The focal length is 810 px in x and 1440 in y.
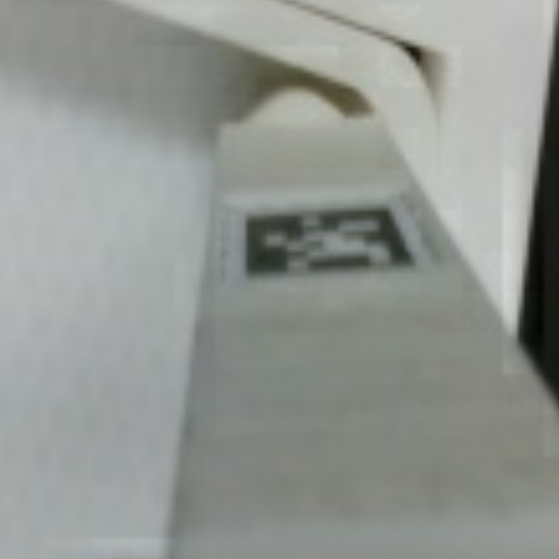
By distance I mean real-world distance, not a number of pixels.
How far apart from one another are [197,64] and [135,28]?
14mm

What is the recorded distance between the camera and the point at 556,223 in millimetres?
192

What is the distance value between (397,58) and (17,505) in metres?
0.10

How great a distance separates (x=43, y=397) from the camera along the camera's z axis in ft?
0.63

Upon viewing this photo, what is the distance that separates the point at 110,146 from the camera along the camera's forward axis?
0.18 metres

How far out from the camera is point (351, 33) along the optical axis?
0.16 metres

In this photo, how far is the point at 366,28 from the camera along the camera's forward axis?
0.532 ft

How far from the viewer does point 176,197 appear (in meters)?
0.19

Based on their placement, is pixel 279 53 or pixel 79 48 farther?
pixel 79 48

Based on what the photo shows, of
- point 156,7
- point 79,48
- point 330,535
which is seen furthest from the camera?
point 79,48

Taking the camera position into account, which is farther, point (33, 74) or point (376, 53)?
point (33, 74)

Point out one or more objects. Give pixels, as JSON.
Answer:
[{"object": "leg", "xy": [392, 407]}]

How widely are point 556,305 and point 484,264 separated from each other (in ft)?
0.12

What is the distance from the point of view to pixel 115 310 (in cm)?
18.9

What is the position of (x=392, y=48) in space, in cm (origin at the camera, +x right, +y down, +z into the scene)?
(2.3, -2.6, 16.1)

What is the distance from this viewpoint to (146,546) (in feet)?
0.64

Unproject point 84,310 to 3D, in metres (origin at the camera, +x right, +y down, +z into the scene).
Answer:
(-0.045, 0.004, 0.189)
